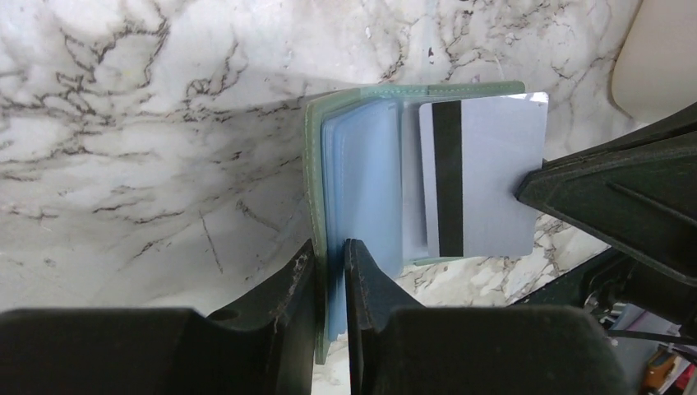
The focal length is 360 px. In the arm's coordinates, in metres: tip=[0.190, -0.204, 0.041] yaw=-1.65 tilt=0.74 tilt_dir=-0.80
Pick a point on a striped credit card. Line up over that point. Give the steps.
Striped credit card: at (493, 181)
Spot straight below the gripper: (303, 222)
Error right in the image ~ 0.079 m
Error up in the image ~ 0.020 m
Image right, in the arm's axes = (cos(yaw), sin(yaw)) = (cos(-1.65), sin(-1.65)) = (-0.079, -0.997)
Image up, in the arm's axes = (-sin(yaw), cos(yaw)) = (0.997, -0.079)
Move = error right * image right + error up * image up = 0.079 * (-0.079, -0.997) + 0.020 * (0.997, -0.079) = (0.014, -0.080) m
New position = tip + move = (0.190, -0.204) + (0.014, -0.080) = (0.204, -0.284) m
Length of the move = sqrt(0.014**2 + (-0.080)**2) = 0.081 m
Already lined up (within 0.02 m)? 0.081 >= 0.02, so no
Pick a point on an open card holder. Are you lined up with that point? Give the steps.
Open card holder: at (362, 181)
Spot straight below the gripper: (303, 222)
Error right in the image ~ 0.014 m
Error up in the image ~ 0.026 m
Image right, in the arm's axes = (cos(yaw), sin(yaw)) = (cos(-1.65), sin(-1.65)) = (-0.079, -0.997)
Image up, in the arm's axes = (-sin(yaw), cos(yaw)) = (0.997, -0.079)
Move = error right * image right + error up * image up = 0.014 * (-0.079, -0.997) + 0.026 * (0.997, -0.079) = (0.025, -0.016) m
New position = tip + move = (0.190, -0.204) + (0.025, -0.016) = (0.215, -0.220) m
Length of the move = sqrt(0.025**2 + (-0.016)**2) = 0.030 m
Lined up (within 0.02 m)? 0.030 >= 0.02, so no
